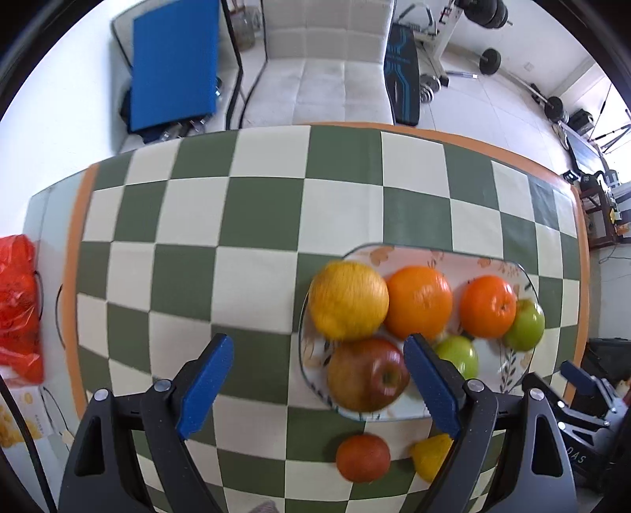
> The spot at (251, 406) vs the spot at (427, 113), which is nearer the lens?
the spot at (251, 406)
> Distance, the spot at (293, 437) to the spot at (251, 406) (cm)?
5.6 cm
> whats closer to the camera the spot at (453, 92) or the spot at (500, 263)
the spot at (500, 263)
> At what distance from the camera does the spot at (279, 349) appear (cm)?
21.7 cm
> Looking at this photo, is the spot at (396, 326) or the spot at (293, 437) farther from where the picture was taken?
the spot at (293, 437)
